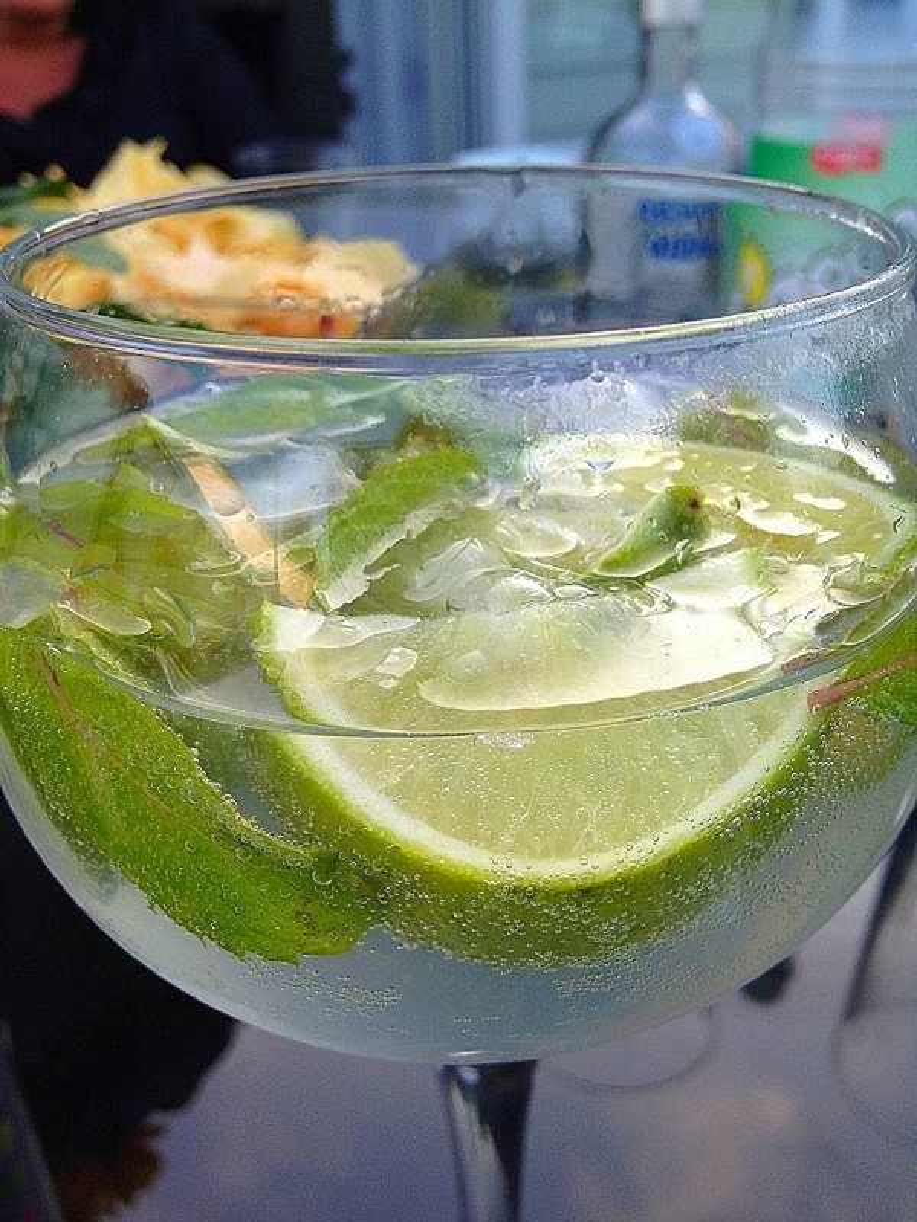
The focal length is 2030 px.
Seen from the camera, the lime slice at pixel [549, 824] lies at a depth of 8.0 inches.
Measured from the camera, the farther of the green leaf at pixel [288, 410] and pixel [659, 851] is the green leaf at pixel [288, 410].
The range from the camera to pixel [89, 822] is 8.8 inches.
The scene depth at pixel [424, 842] is 8.0 inches.
Measured point to point, pixel [505, 814] and the lime slice at pixel [549, 824] are 0.2 inches apart.
Pixel [505, 814] is at a depth of 8.0 inches.
Pixel [424, 842] lies at a distance from the green leaf at pixel [288, 410] of about 2.9 inches.
